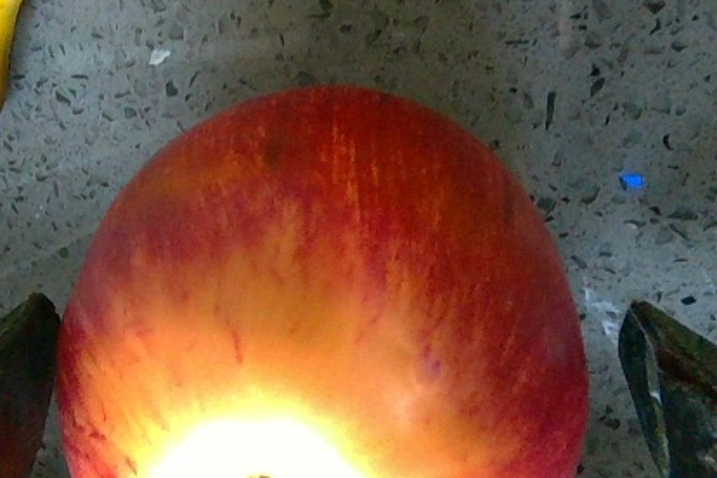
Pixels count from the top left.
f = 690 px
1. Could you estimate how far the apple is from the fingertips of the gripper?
Something like 0.036 metres.
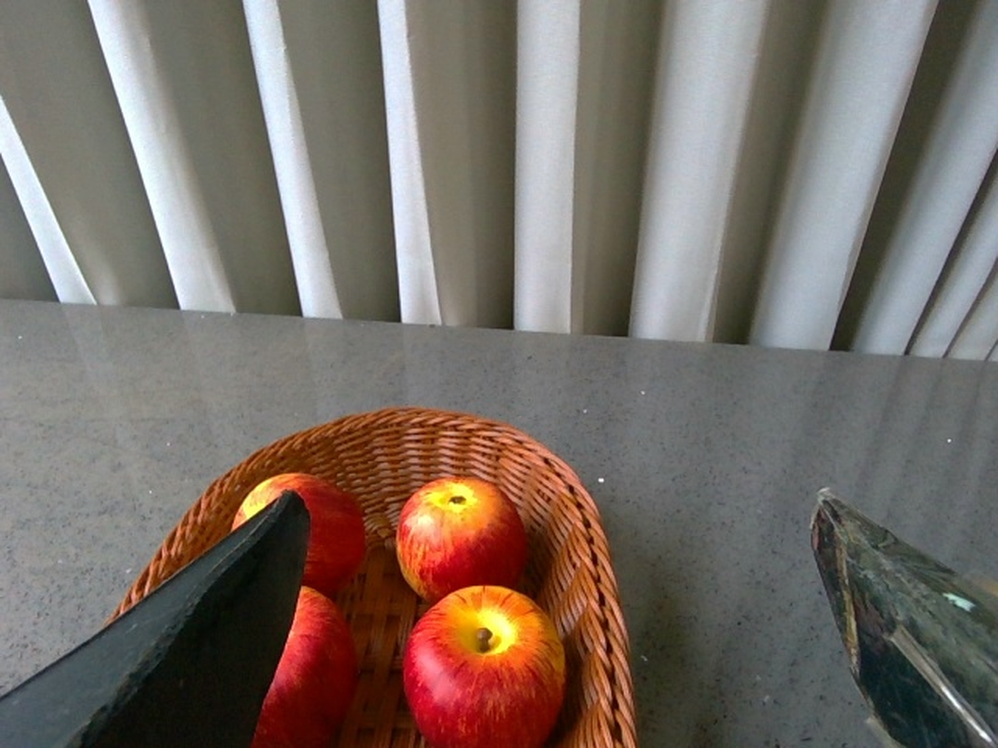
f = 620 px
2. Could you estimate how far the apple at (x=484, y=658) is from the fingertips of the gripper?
Something like 0.179 metres.
